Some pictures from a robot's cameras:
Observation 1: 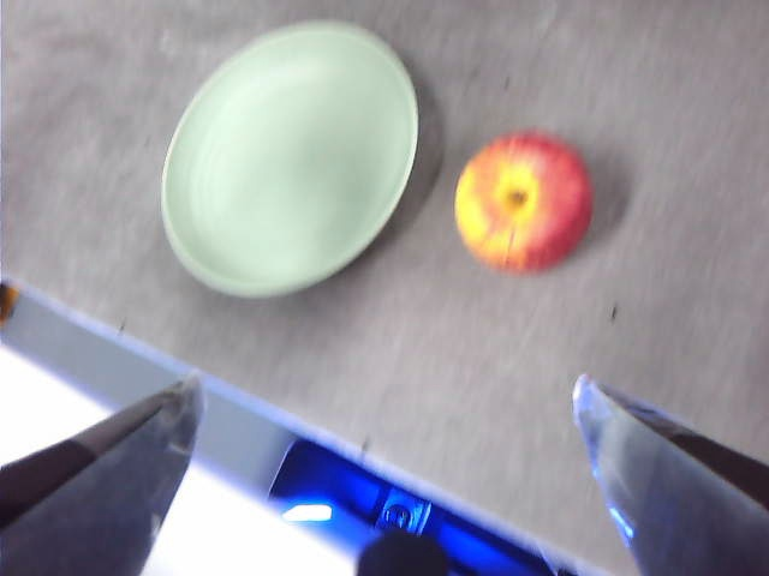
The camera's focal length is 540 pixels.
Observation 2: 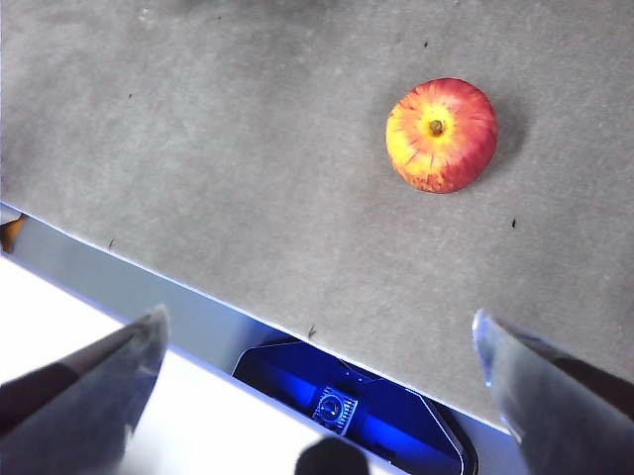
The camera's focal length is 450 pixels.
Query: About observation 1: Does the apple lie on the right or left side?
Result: right
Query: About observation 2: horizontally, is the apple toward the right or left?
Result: right
